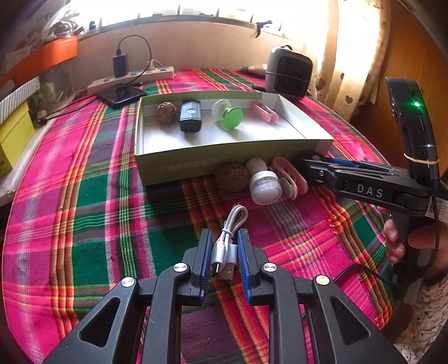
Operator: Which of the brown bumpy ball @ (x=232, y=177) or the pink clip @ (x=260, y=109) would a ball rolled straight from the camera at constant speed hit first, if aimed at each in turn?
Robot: the brown bumpy ball
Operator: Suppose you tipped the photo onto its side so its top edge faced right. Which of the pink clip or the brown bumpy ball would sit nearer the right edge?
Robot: the pink clip
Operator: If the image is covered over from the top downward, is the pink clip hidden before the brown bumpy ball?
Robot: yes
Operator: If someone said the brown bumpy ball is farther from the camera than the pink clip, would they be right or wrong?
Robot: wrong
